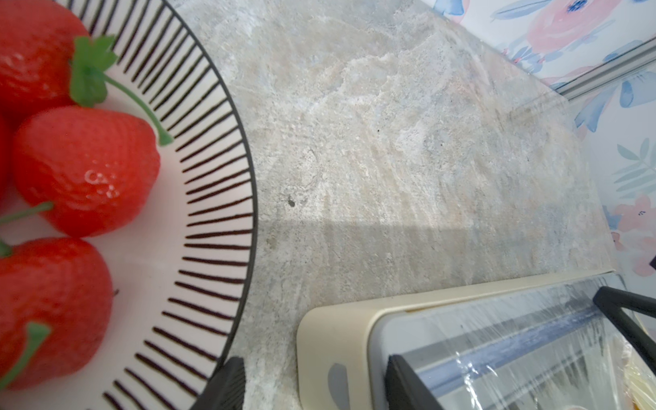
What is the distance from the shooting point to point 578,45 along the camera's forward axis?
0.519 m

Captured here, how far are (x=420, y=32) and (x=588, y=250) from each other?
42.4cm

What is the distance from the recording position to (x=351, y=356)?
0.328 ft

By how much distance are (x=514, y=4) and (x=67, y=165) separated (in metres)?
0.544

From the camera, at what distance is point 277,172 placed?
6.27 inches

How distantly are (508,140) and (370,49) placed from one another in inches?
9.56

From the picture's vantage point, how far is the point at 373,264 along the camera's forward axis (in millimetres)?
184

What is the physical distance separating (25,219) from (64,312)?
3.5 cm

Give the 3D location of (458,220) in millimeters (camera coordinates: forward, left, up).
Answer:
(256, -120, -14)

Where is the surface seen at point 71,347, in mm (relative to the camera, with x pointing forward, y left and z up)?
(70, 71, -37)

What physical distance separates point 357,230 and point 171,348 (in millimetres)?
123

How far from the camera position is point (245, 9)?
17.5 cm

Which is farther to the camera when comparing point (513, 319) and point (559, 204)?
point (559, 204)

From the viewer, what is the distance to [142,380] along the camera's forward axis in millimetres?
84

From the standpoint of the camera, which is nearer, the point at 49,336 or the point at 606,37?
the point at 49,336

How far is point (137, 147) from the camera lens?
0.085m

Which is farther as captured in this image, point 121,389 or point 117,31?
point 117,31

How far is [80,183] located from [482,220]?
1.005 ft

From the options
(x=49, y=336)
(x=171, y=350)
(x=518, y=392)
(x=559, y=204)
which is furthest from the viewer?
(x=559, y=204)

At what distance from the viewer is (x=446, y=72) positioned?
316 mm

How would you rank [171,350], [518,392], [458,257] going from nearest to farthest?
[171,350] → [518,392] → [458,257]

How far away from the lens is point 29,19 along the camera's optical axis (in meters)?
0.078

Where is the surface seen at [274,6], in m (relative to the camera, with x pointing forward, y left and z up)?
(0.191, 0.038, 0.130)
